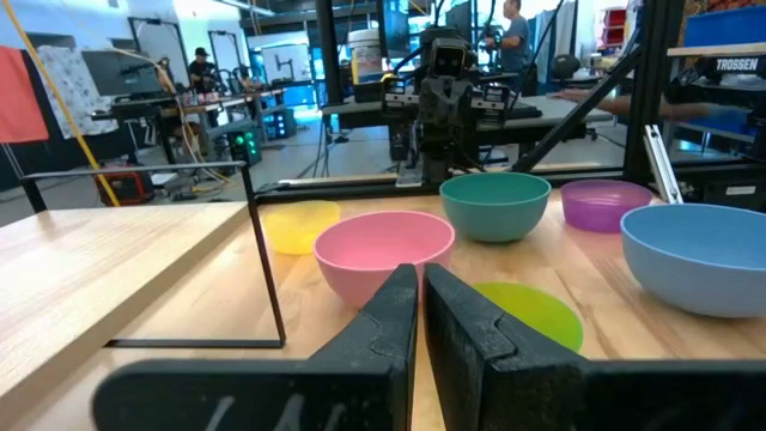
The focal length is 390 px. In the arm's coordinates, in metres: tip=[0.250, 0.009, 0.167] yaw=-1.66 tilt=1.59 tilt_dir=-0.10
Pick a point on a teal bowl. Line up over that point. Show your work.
Teal bowl: pixel (496, 213)
Going straight down, the gripper lands: below the image
Offset right in the image ≈ 0.114 m
Offset up in the image ≈ 0.351 m
Image right, in the arm's axes = (cos(yaw), sin(yaw)) = (cos(-1.66), sin(-1.66)) = (-0.089, -0.996)
Image up, in the arm's axes = (-sin(yaw), cos(yaw)) = (0.996, -0.089)
Move = offset right × image right + offset up × image up = 0.114 × (-0.089, -0.996) + 0.351 × (0.996, -0.089) = (0.339, -0.145) m
New position = tip + move = (0.250, 0.009) + (0.339, -0.145) = (0.589, -0.136) m
Distance to move = √(0.339² + (-0.145)²) = 0.369 m
Lined up already (within 0.02 m)? 0.369 ≥ 0.02, so no
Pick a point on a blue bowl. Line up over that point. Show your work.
Blue bowl: pixel (692, 244)
Going straight down, the gripper lands: below the image
Offset right in the image ≈ 0.304 m
Offset up in the image ≈ 0.281 m
Image right, in the arm's axes = (cos(yaw), sin(yaw)) = (cos(-1.66), sin(-1.66)) = (-0.089, -0.996)
Image up, in the arm's axes = (-sin(yaw), cos(yaw)) = (0.996, -0.089)
Move = offset right × image right + offset up × image up = 0.304 × (-0.089, -0.996) + 0.281 × (0.996, -0.089) = (0.253, -0.328) m
New position = tip + move = (0.250, 0.009) + (0.253, -0.328) = (0.503, -0.319) m
Distance to move = √(0.253² + (-0.328)²) = 0.414 m
Lined up already (within 0.02 m)? 0.414 ≥ 0.02, so no
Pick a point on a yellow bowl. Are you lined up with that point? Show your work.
Yellow bowl: pixel (535, 307)
Going straight down, the gripper lands: below the image
Offset right in the image ≈ 0.106 m
Offset up in the image ≈ 0.194 m
Image right, in the arm's axes = (cos(yaw), sin(yaw)) = (cos(-1.66), sin(-1.66)) = (-0.089, -0.996)
Image up, in the arm's axes = (-sin(yaw), cos(yaw)) = (0.996, -0.089)
Move = offset right × image right + offset up × image up = 0.106 × (-0.089, -0.996) + 0.194 × (0.996, -0.089) = (0.184, -0.123) m
New position = tip + move = (0.250, 0.009) + (0.184, -0.123) = (0.434, -0.114) m
Distance to move = √(0.184² + (-0.123)²) = 0.221 m
Lined up (within 0.02 m)? 0.221 ≥ 0.02, so no
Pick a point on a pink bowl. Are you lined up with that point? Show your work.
Pink bowl: pixel (378, 240)
Going straight down, the gripper lands: below the image
Offset right in the image ≈ -0.030 m
Offset up in the image ≈ 0.340 m
Image right, in the arm's axes = (cos(yaw), sin(yaw)) = (cos(-1.66), sin(-1.66)) = (-0.089, -0.996)
Image up, in the arm's axes = (-sin(yaw), cos(yaw)) = (0.996, -0.089)
Move = offset right × image right + offset up × image up = -0.030 × (-0.089, -0.996) + 0.340 × (0.996, -0.089) = (0.341, 0.000) m
New position = tip + move = (0.250, 0.009) + (0.341, 0.000) = (0.591, 0.009) m
Distance to move = √(0.341² + 0.000²) = 0.341 m
Lined up (within 0.02 m)? 0.341 ≥ 0.02, so no
